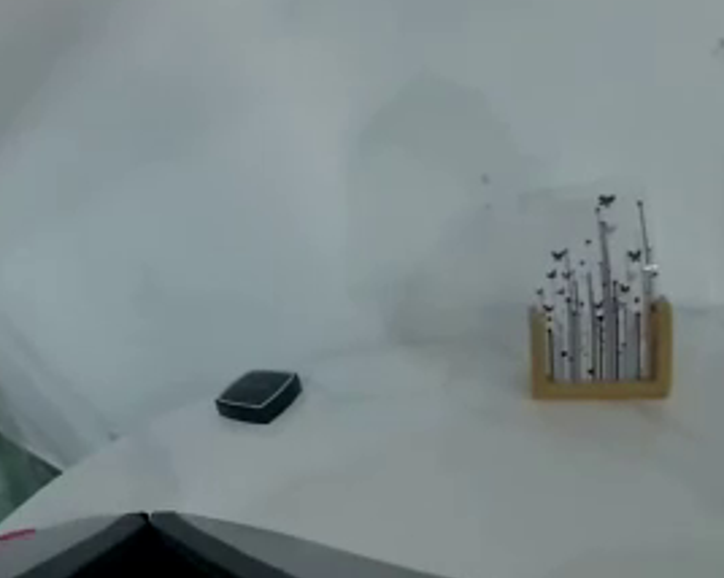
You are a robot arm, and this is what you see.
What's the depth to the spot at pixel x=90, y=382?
Looks like 894 mm.
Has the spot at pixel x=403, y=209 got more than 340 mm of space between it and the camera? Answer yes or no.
yes
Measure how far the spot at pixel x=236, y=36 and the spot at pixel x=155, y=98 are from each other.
Best guess: 163 mm.
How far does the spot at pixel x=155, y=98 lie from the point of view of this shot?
504 mm, roughly.
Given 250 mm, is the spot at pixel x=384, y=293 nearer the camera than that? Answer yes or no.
no
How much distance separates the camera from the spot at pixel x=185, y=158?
Approximately 528 mm.
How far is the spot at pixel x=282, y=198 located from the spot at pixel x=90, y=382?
My estimate is 808 mm.
